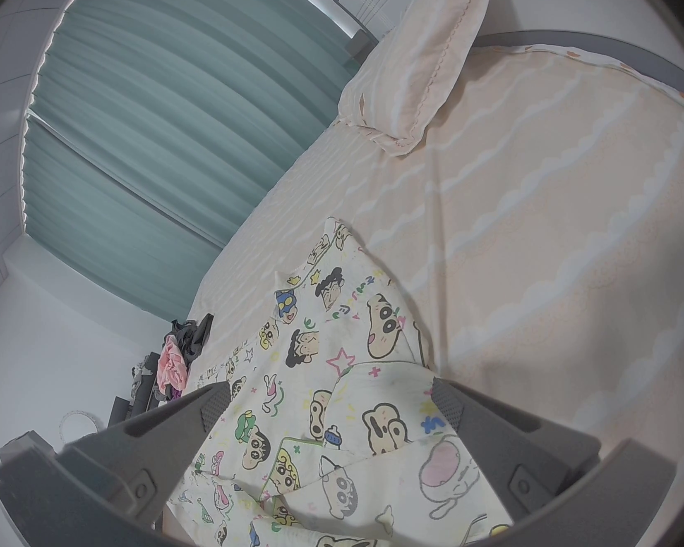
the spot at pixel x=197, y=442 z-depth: 5.6 centimetres.
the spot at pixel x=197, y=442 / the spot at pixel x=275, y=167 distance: 155.0 centimetres.
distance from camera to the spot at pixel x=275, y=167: 133.0 centimetres.
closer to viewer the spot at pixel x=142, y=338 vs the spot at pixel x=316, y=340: The spot at pixel x=316, y=340.
